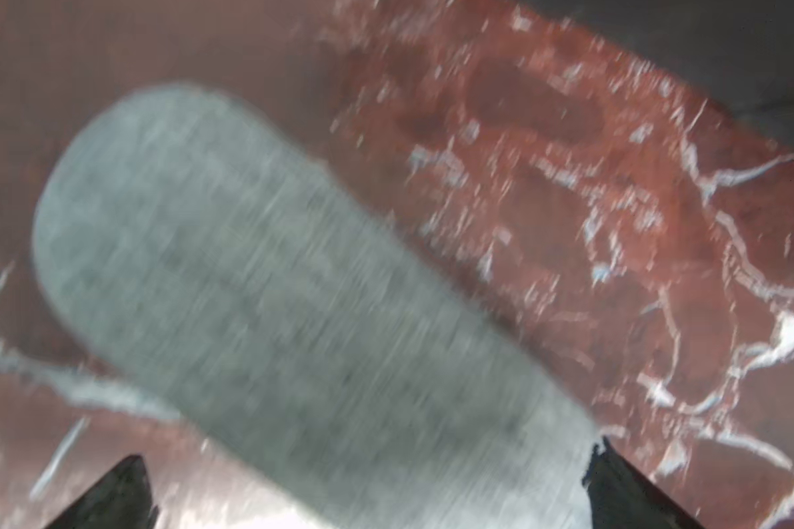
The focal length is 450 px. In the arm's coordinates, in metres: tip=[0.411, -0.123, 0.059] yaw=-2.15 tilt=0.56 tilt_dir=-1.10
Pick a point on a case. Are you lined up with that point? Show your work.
Case: pixel (299, 332)
Spot straight below the gripper: (330, 400)
Gap right in the picture ≈ -0.009 m
Gap up in the picture ≈ 0.019 m
Picture right, in the arm's axes = (cos(yaw), sin(yaw)) = (cos(-2.15), sin(-2.15)) = (-0.547, -0.837)
Picture up, in the arm's axes = (-sin(yaw), cos(yaw)) = (0.837, -0.547)
Move = gap right * picture right + gap up * picture up = -0.009 * (-0.547, -0.837) + 0.019 * (0.837, -0.547) = (0.021, -0.003) m
Target = tip + move = (0.411, -0.123) + (0.021, -0.003) = (0.432, -0.126) m
Length of the move = sqrt(0.021^2 + (-0.003)^2) = 0.021 m
Lined up (within 0.02 m)? 0.021 >= 0.02, so no
